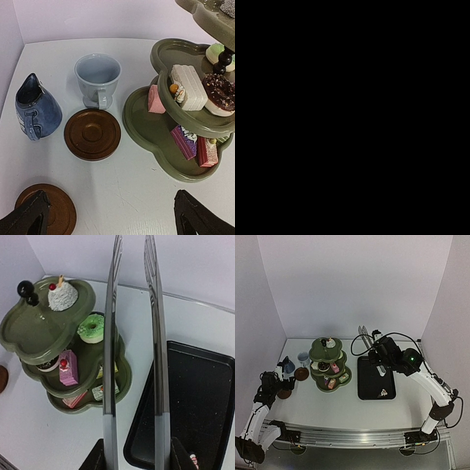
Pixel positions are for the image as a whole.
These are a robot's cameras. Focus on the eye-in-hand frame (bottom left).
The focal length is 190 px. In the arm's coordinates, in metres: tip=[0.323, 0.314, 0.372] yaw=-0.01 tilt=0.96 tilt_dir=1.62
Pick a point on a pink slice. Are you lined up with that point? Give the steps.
Pink slice: at (67, 367)
Where the gripper would land if lowered straight down: (152, 445)
Gap right in the picture ~ -0.150 m
Gap up in the picture ~ 0.138 m
Picture right, in the arm's axes = (cos(yaw), sin(yaw)) = (cos(-0.01), sin(-0.01)) = (1.000, -0.010)
Picture up, in the arm's axes = (-sin(yaw), cos(yaw)) = (0.010, 1.000)
Move = gap right * picture right + gap up * picture up = -0.150 * (1.000, -0.010) + 0.138 * (0.010, 1.000) = (-0.149, 0.140) m
New position = tip + move = (0.323, 0.314) + (-0.149, 0.140) = (0.174, 0.454) m
Length of the move = sqrt((-0.149)**2 + 0.140**2) = 0.204 m
Lined up (within 0.02 m)? 0.204 >= 0.02, so no
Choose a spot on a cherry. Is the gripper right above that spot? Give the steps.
Cherry: at (52, 286)
Where the gripper would land if lowered straight down: (152, 445)
Gap right in the picture ~ -0.155 m
Gap up in the picture ~ 0.241 m
Picture right, in the arm's axes = (cos(yaw), sin(yaw)) = (cos(-0.01), sin(-0.01)) = (1.000, -0.010)
Picture up, in the arm's axes = (-sin(yaw), cos(yaw)) = (0.010, 1.000)
Move = gap right * picture right + gap up * picture up = -0.155 * (1.000, -0.010) + 0.241 * (0.010, 1.000) = (-0.153, 0.243) m
New position = tip + move = (0.323, 0.314) + (-0.153, 0.243) = (0.170, 0.557) m
Length of the move = sqrt((-0.153)**2 + 0.243**2) = 0.287 m
Lined up (within 0.02 m)? 0.287 >= 0.02, so no
